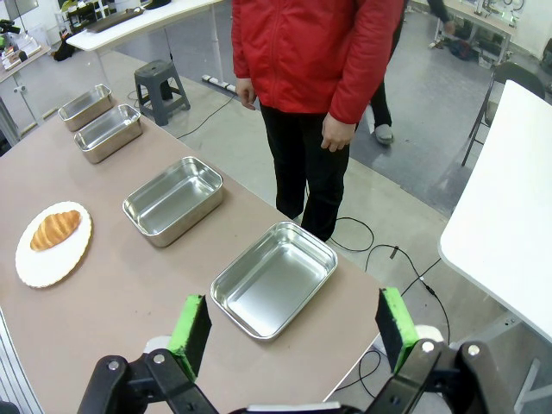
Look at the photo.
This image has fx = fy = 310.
Prompt: Is it the surface at <324, 281> or the surface at <448, 198> that's closer to the camera?
Response: the surface at <324, 281>

Prompt: Please tell me the depth of the surface at <215, 329> as seen from the camera.
Response: approximately 46.6 centimeters

Prompt: Which has more distance from the camera: the surface at <408, 298> or the surface at <231, 327>?
Response: the surface at <408, 298>

Prompt: How far off is the surface at <421, 35> from whoever took this picture?
Response: approximately 345.9 centimeters

